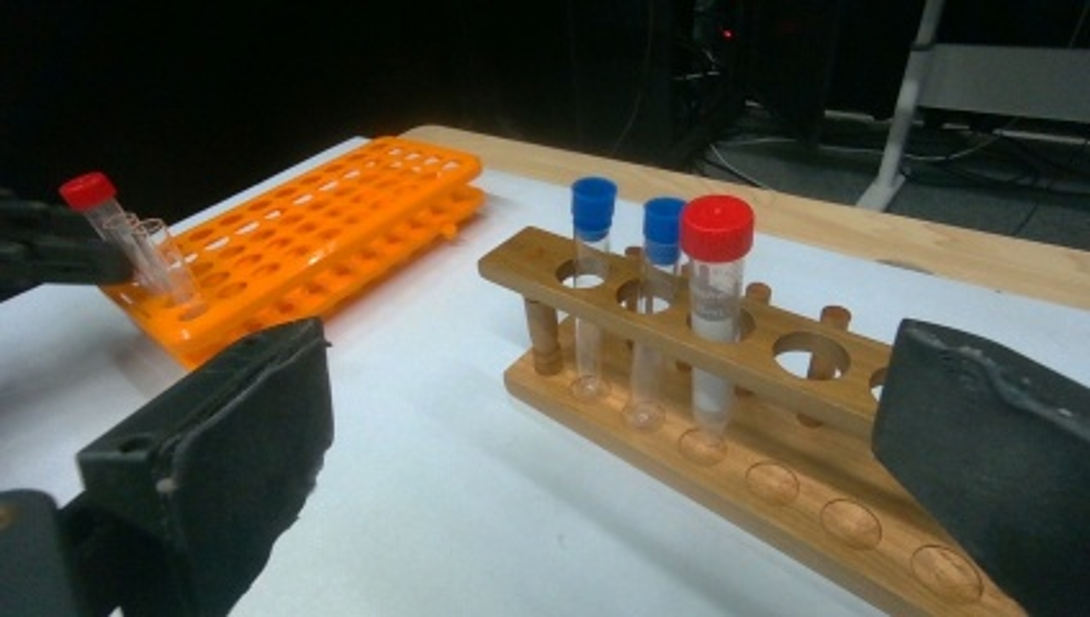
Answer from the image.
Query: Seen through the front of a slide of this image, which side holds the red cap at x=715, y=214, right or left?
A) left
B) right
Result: B
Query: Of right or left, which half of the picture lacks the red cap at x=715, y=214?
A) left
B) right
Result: A
